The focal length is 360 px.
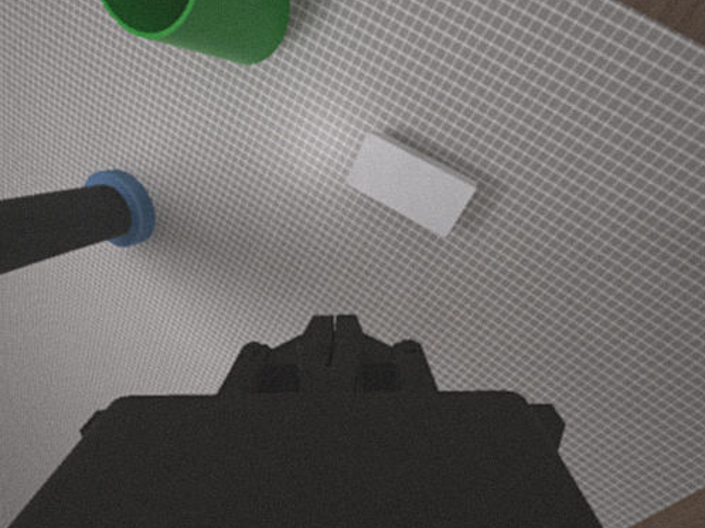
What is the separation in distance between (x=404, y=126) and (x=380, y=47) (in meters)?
0.063

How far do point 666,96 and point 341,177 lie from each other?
9.38 inches

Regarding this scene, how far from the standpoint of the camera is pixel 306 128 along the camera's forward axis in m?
0.322

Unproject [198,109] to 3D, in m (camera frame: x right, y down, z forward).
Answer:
(-0.152, -0.153, 0.351)

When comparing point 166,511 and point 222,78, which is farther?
point 222,78

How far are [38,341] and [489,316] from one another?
27.92 inches

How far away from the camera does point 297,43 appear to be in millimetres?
300

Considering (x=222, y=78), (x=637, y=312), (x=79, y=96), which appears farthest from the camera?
(x=79, y=96)

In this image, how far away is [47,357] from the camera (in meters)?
0.603

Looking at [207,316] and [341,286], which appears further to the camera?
[207,316]

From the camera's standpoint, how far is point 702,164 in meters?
0.242

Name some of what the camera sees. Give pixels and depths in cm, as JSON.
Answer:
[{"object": "block", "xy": [411, 183], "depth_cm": 27.3}]

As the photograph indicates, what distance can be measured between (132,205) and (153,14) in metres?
0.204

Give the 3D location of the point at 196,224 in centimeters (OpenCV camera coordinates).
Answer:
(-17.7, -4.5, 40.1)

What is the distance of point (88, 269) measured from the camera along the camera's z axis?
48.9 cm

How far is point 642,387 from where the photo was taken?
0.305 m

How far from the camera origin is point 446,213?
0.272 metres

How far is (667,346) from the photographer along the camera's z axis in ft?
0.942
